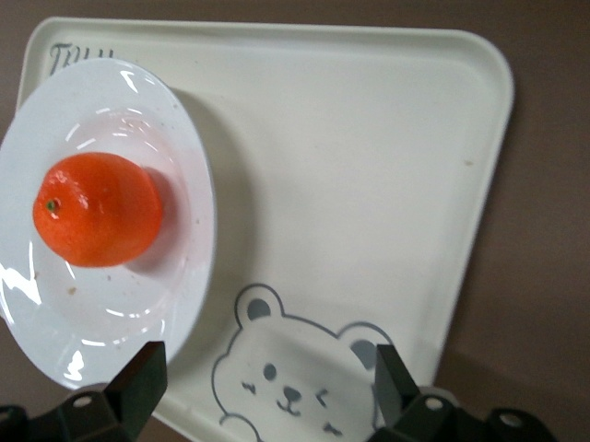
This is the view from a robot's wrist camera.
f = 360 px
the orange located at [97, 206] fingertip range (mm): 133
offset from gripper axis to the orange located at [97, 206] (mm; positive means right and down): [-105, -64]
